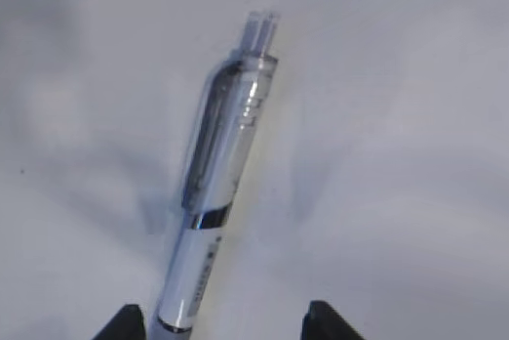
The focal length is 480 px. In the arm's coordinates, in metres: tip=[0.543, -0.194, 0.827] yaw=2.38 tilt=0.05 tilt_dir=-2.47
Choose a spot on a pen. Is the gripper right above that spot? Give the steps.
Pen: at (239, 87)
Where the gripper would land: (218, 268)
Error right in the image ~ 0.006 m
Error up in the image ~ 0.053 m
Image right, in the arm's axes = (cos(yaw), sin(yaw)) = (cos(2.38), sin(2.38)) = (-0.724, 0.690)
Image up, in the arm's axes = (-sin(yaw), cos(yaw)) = (-0.690, -0.724)
Move = error right * image right + error up * image up = 0.006 * (-0.724, 0.690) + 0.053 * (-0.690, -0.724) = (-0.041, -0.034) m
Goal = tip + move = (0.543, -0.194) + (-0.041, -0.034) = (0.502, -0.228) m
Distance to move = sqrt((-0.041)**2 + (-0.034)**2) = 0.053 m
Lined up (within 0.02 m)? 0.053 >= 0.02, so no
